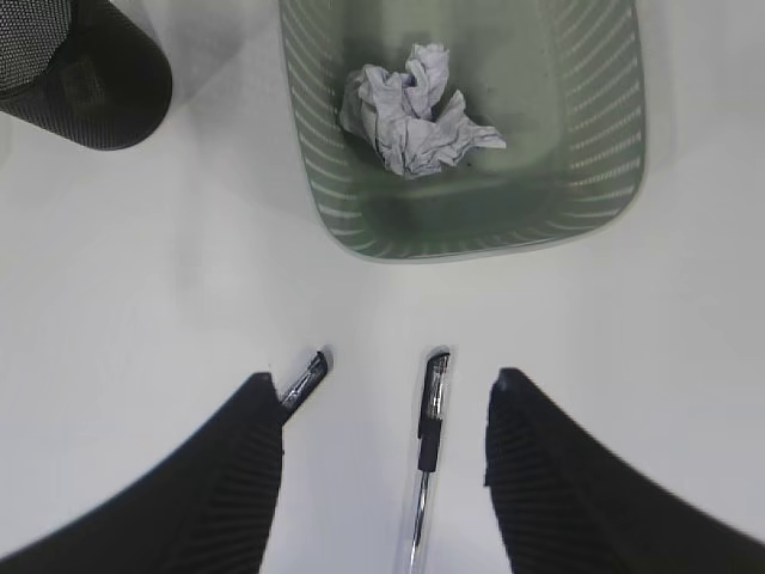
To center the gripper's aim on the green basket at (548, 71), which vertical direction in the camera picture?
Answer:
up
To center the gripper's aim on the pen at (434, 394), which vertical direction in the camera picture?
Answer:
down
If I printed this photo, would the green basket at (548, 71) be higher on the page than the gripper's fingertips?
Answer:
yes
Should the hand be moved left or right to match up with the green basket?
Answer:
right
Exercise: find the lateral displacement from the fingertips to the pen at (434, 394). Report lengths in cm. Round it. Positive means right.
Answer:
3
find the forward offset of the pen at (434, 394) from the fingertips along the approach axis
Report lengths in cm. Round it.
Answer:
18
